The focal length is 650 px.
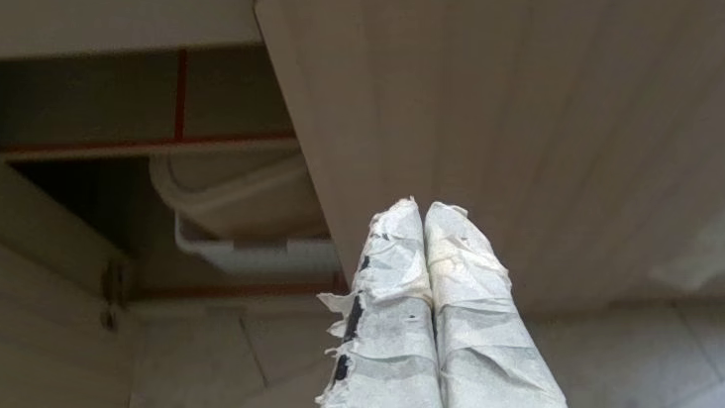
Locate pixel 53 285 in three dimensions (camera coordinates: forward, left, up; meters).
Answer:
(0.865, 0.416, -0.111)

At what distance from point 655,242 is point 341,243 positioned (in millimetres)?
370

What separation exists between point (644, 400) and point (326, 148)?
2.771 feet

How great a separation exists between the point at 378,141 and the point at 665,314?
2.781 ft

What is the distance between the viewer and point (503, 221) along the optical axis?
2.233 ft

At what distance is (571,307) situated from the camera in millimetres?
1064

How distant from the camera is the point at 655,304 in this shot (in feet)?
3.702

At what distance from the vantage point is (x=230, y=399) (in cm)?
112.3

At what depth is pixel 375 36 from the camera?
386 mm

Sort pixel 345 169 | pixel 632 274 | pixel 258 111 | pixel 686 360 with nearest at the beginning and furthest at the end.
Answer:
pixel 345 169 → pixel 258 111 → pixel 632 274 → pixel 686 360

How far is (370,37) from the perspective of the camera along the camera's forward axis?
385 millimetres

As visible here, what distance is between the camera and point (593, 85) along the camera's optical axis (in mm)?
439

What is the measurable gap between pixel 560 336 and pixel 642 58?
0.798m

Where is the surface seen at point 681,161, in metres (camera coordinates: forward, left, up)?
(0.556, -0.276, 0.036)

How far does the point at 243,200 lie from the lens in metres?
0.869

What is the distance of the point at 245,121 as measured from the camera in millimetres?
768

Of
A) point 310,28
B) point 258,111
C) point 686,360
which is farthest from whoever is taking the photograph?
point 686,360

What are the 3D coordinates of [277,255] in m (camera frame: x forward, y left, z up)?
(0.980, 0.128, -0.080)

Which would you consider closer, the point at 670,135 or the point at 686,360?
the point at 670,135

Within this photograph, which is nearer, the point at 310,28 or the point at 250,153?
the point at 310,28

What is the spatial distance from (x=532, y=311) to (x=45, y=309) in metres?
0.743

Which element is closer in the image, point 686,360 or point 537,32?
point 537,32

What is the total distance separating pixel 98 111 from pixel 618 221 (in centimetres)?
61.0
